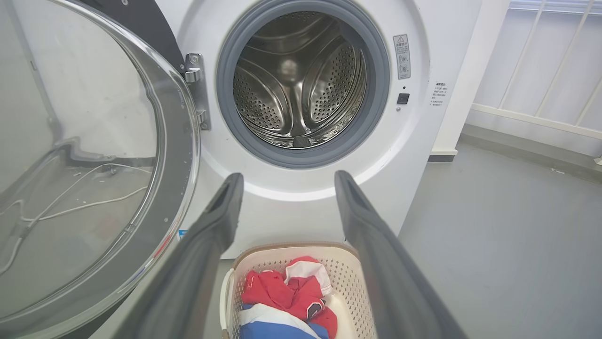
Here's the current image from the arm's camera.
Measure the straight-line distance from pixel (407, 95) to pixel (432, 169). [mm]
917 mm
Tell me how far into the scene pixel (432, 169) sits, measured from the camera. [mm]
1229 mm
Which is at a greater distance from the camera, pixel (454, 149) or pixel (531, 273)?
pixel (454, 149)
